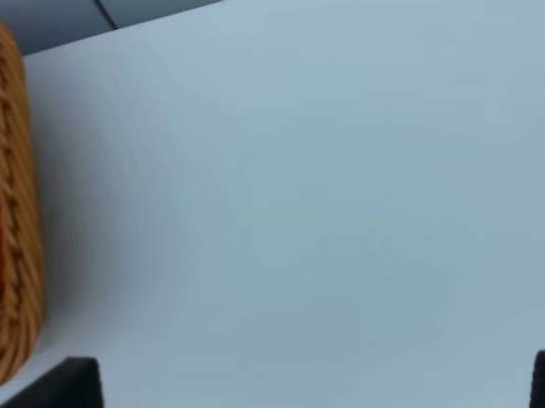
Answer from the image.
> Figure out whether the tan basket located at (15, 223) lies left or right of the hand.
left
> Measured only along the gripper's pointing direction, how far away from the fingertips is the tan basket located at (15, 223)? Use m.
0.168m
